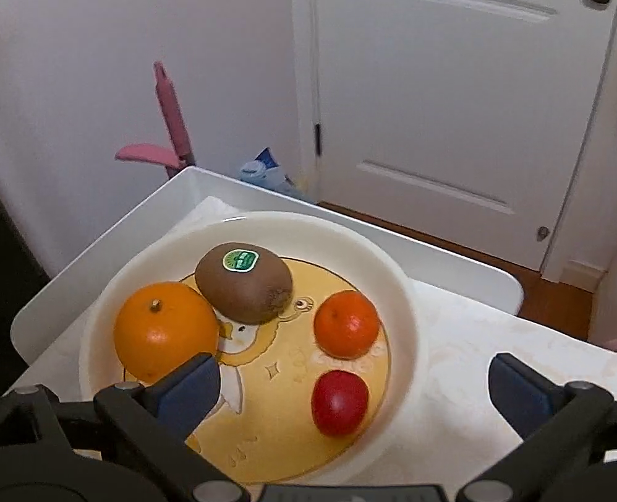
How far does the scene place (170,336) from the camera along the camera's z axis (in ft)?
0.751

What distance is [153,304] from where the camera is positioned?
0.235 m

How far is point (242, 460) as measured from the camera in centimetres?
22.0

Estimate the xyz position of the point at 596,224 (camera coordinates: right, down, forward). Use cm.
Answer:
(76.8, -7.2, 106.2)

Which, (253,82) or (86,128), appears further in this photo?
(253,82)

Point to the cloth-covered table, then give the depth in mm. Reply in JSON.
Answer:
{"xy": [468, 339], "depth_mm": 269}

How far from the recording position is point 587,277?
3.849 feet

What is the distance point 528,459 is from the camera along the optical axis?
6.2 cm

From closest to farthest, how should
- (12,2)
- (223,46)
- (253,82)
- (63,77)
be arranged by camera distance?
(12,2) → (63,77) → (223,46) → (253,82)

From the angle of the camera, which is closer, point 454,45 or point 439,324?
point 439,324

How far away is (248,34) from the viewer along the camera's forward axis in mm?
1030

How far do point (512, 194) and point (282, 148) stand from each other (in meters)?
0.674

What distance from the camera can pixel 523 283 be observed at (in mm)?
1256

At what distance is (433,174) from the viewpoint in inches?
49.74

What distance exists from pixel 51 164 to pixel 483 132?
98.5 cm

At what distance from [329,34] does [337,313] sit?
1.076 metres

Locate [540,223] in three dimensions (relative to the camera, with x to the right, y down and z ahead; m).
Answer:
(0.639, -0.076, 1.166)

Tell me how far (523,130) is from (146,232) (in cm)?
98.7
